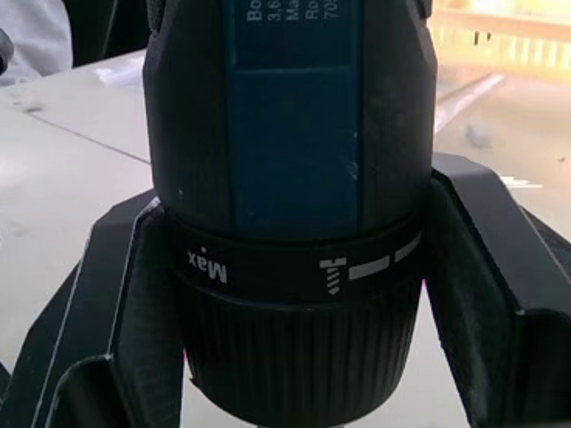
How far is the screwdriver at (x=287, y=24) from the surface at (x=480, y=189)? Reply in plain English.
Just about 33 millimetres.
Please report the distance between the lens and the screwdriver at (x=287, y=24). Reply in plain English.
It's about 63 millimetres away.
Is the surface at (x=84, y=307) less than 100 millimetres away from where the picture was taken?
yes
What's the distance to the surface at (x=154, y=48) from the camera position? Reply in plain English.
The surface at (x=154, y=48) sits about 69 millimetres away.
